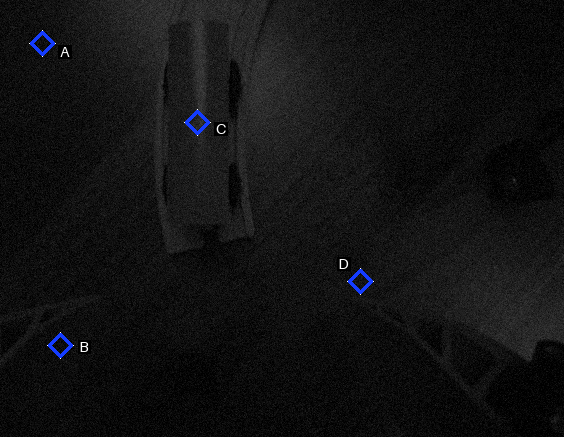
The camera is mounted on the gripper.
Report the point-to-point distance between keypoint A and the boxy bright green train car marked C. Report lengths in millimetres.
106
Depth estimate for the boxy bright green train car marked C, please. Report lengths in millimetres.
115
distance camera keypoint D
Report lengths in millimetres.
176
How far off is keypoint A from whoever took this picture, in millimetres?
144
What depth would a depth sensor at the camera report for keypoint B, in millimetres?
80
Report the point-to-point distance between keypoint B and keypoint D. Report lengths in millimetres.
134
